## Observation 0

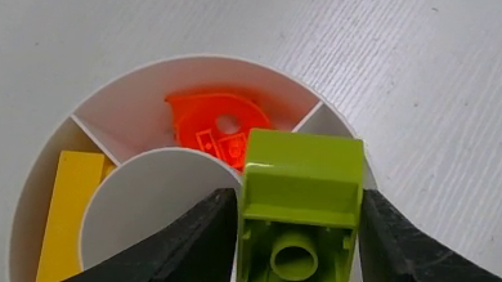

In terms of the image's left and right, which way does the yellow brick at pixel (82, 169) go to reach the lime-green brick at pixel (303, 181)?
right
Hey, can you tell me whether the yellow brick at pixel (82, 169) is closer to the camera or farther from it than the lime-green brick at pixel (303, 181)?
farther
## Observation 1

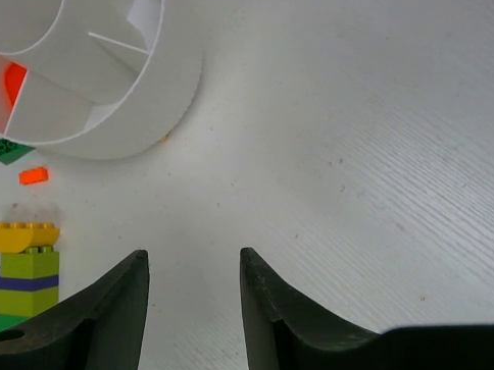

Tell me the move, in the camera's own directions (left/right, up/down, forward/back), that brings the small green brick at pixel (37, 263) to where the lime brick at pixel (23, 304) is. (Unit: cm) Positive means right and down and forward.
[-0.9, 3.1, -0.5]
